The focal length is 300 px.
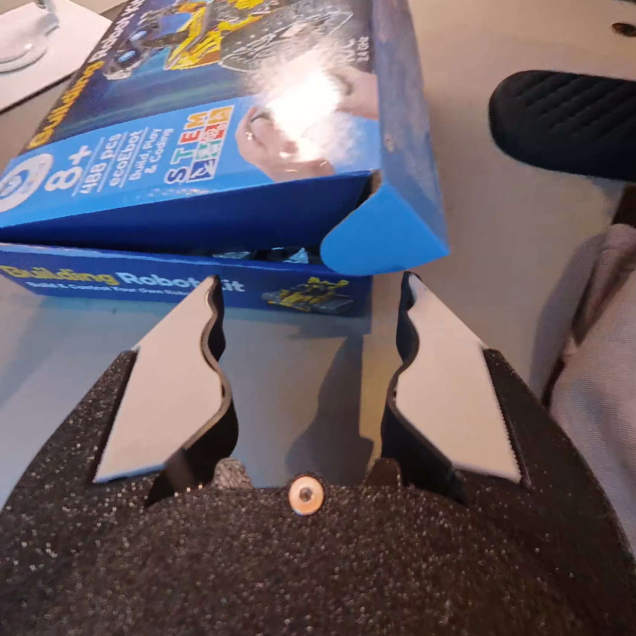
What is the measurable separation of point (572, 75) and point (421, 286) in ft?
1.157

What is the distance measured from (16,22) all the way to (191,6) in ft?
1.020

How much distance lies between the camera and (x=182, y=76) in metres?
0.165

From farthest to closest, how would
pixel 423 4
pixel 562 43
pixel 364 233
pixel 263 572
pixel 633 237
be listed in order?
pixel 423 4 → pixel 562 43 → pixel 633 237 → pixel 364 233 → pixel 263 572

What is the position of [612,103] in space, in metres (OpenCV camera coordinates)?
(0.275, -0.201, 0.274)

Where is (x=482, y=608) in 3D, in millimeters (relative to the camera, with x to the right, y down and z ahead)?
(22, 39, 42)

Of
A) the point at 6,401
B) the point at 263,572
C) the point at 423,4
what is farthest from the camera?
the point at 423,4

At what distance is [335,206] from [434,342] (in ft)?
0.226

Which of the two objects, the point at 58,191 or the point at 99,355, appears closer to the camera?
the point at 58,191

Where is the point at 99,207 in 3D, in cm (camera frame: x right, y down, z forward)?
(-10.1, -5.1, 13.4)

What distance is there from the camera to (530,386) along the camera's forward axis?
0.638ft

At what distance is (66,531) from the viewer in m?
0.052

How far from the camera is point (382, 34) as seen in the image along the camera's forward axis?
0.143m

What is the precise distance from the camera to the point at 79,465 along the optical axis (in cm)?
6.1

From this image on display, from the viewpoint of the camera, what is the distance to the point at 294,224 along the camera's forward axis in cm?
13.9

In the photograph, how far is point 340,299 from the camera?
18.0 centimetres

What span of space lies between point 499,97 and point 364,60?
238 millimetres

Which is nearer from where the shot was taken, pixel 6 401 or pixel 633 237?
pixel 6 401

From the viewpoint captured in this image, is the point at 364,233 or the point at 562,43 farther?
the point at 562,43

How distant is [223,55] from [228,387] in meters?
0.193

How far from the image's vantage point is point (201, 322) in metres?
0.100

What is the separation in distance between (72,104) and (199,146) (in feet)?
0.419

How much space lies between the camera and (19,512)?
0.054 metres
